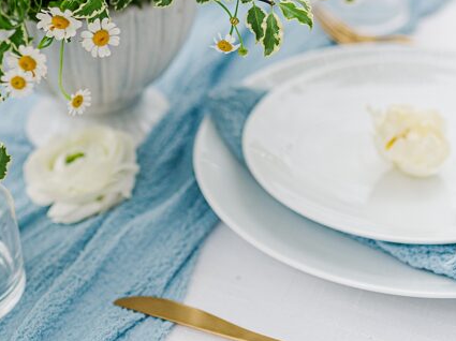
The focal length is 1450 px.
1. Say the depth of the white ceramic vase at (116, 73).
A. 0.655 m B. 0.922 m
B
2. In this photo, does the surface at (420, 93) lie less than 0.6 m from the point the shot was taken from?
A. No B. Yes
A
